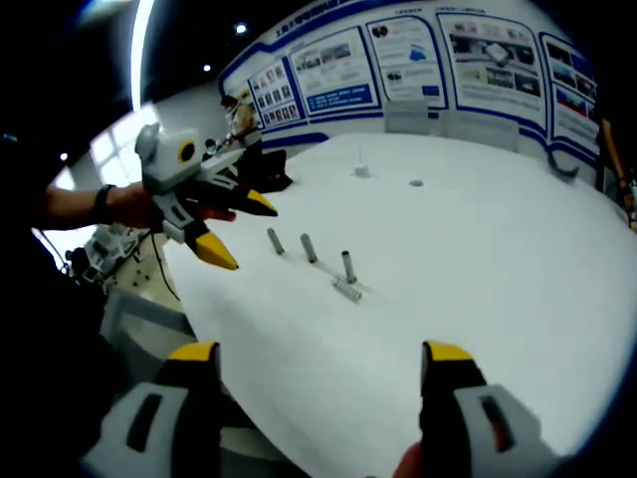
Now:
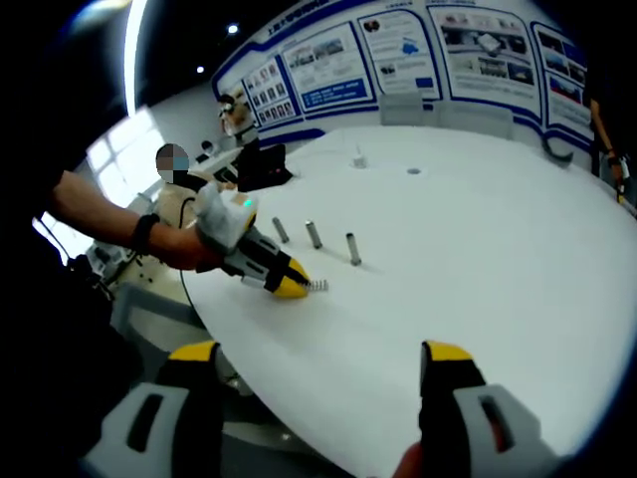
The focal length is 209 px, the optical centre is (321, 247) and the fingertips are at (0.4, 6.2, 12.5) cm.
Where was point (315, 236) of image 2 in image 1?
[310, 250]
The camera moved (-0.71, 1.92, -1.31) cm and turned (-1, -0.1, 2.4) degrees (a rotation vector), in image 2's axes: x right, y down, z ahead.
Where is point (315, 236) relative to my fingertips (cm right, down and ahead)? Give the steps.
In image 1: (310, 250)
Lens distortion: small
Corrected for the turn = (310, 250) rotated by (1, 0.1, -2.4) degrees = (310, 247)
Parallax in y = 247 - 236 = 11 px
Pixels from centre = 247 - 247 = 0 px
Depth = (focal length · move down - pixels from centre · move ahead) / parallax = (209 · 1.92 - 0 · (-1.31)) / 11 = (401.28 - 0) / 11 = 401.28 / 11 = 36.5 cm
Right of the camera ≈ -1.2 cm
Down from the camera ≈ -1.8 cm
From the fingertips = (right, down, depth) - fingertips = (-1.2, -1.8, 36.5) - (0.4, 6.2, 12.5) = (-1.6, -8.0, 24.0) cm
Between the fingers? no
